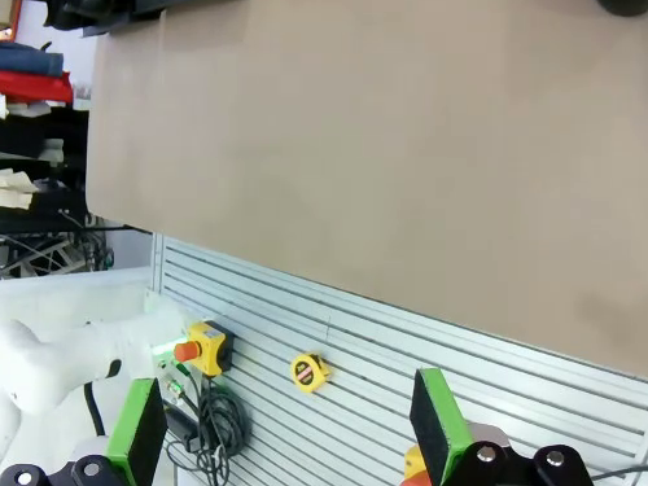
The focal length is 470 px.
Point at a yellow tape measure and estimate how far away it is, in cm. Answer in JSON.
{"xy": [310, 372], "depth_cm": 71.6}
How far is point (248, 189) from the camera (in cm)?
61.0
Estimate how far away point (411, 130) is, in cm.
43.9
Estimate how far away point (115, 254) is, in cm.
295.4
